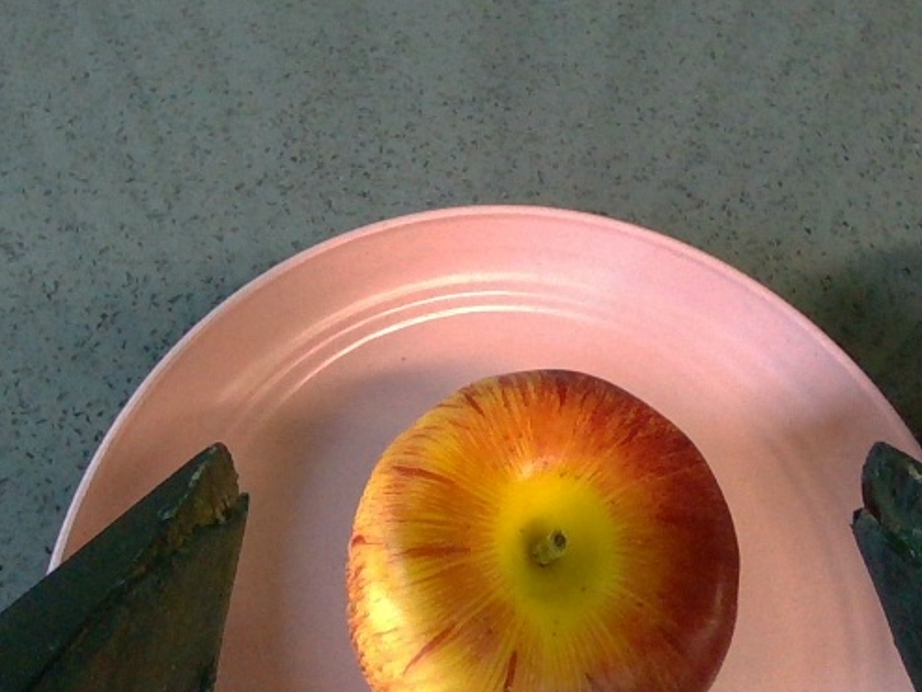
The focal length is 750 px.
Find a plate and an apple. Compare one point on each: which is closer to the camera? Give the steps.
Plate: pixel (344, 342), depth ≈ 19.9 cm
Apple: pixel (542, 567), depth ≈ 11.6 cm
Depths: 11.6 < 19.9
Closer to the camera: apple
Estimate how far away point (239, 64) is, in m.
0.285
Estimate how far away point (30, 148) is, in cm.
25.3
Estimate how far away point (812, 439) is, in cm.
18.5
